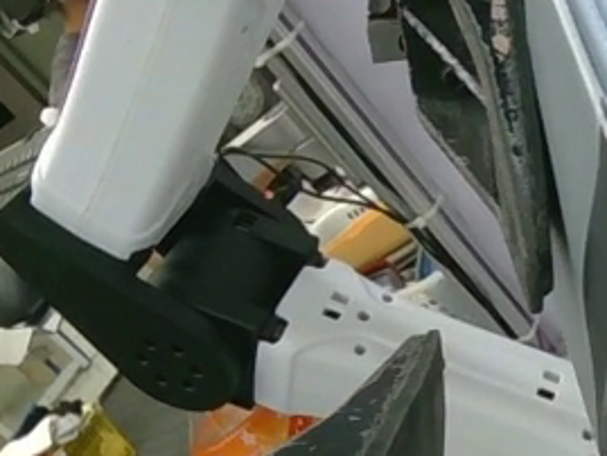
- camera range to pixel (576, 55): 12cm.
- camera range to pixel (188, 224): 47cm.
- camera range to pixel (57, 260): 44cm.
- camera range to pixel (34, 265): 45cm.
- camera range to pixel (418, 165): 78cm.
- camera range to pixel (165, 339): 45cm.
